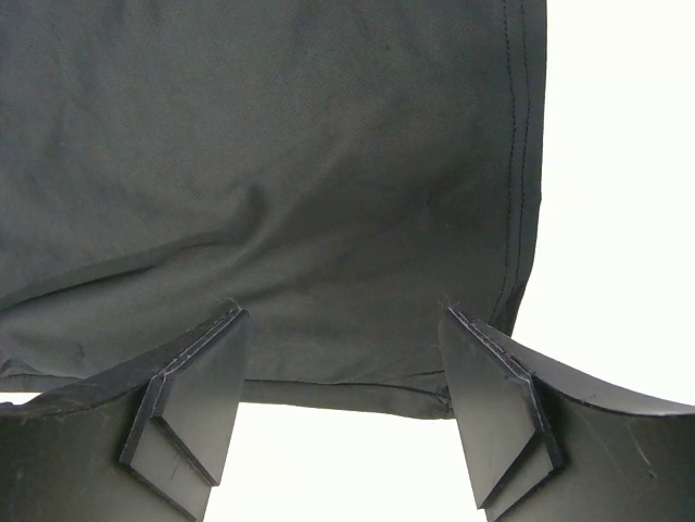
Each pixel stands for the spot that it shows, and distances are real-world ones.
1. How far off is pixel 99,440 from pixel 376,76? No need to be exact.
roughly 17 centimetres
2. Find the depth of pixel 313,152. No need to be exact.
roughly 19 centimetres
3. Which is farther from the spot the photo was taken from, pixel 99,440 or pixel 670,20?
pixel 670,20
4. Range to pixel 340,97? No need to be exact.
roughly 19 centimetres
5. What's the depth of pixel 376,76 in this frame? No need to be exact.
roughly 18 centimetres
